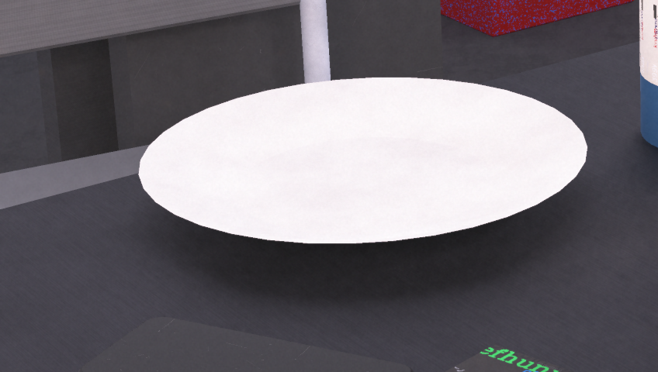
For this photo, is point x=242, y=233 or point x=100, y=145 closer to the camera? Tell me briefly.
It looks like point x=242, y=233 is nearer.

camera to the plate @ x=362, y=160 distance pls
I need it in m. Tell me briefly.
Approximately 1.5 m.

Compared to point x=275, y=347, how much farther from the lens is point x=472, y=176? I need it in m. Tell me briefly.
0.2 m behind.

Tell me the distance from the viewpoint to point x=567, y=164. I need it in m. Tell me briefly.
Estimated at 1.4 m.

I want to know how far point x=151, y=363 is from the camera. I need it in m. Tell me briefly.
About 1.2 m from the camera.

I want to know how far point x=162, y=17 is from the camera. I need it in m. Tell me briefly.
Point x=162, y=17 sits about 2.5 m away.

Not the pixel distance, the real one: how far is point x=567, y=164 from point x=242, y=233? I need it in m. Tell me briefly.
I'd say 0.2 m.

